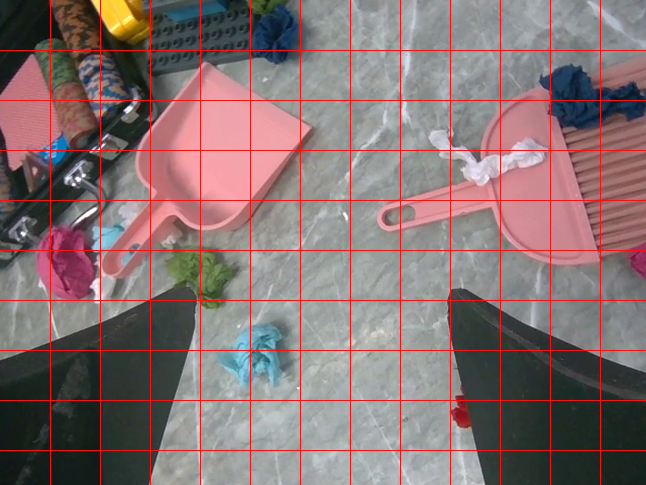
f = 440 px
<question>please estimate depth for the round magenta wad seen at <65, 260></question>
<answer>438 millimetres</answer>
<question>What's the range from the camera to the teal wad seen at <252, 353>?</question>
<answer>333 millimetres</answer>
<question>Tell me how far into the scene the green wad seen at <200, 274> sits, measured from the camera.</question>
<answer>379 millimetres</answer>
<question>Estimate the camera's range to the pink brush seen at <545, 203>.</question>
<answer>277 millimetres</answer>
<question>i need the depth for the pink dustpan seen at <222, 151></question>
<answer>404 millimetres</answer>
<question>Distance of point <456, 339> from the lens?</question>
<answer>138 millimetres</answer>
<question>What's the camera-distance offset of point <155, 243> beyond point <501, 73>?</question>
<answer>80 millimetres</answer>
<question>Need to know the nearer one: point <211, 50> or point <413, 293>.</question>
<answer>point <413, 293></answer>
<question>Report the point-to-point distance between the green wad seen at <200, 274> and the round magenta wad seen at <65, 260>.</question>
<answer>161 millimetres</answer>
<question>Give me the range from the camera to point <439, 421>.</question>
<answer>293 millimetres</answer>
